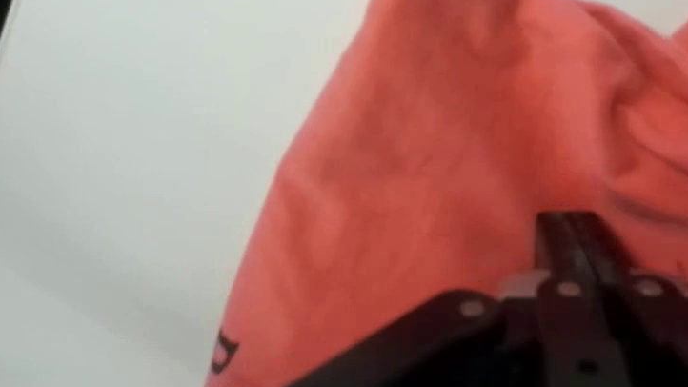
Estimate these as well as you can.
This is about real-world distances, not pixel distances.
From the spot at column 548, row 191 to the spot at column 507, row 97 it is 2.4 centimetres.
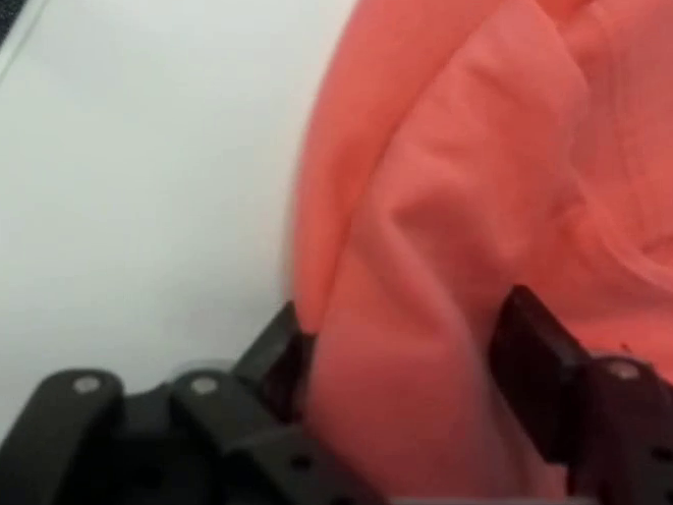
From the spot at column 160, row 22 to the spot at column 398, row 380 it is 8.5 centimetres.
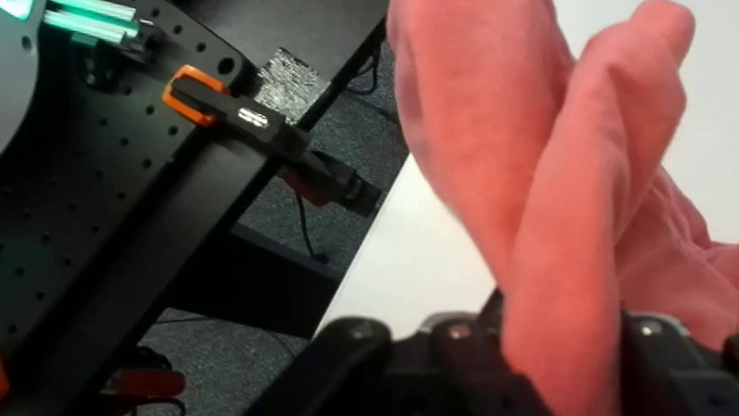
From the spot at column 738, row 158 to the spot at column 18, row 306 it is 41.6 centimetres.
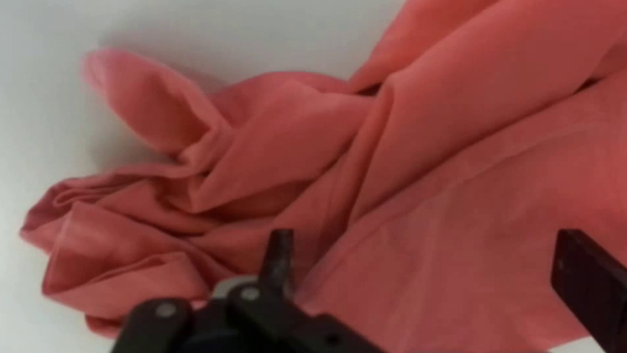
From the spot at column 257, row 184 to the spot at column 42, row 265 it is 14.4 centimetres.
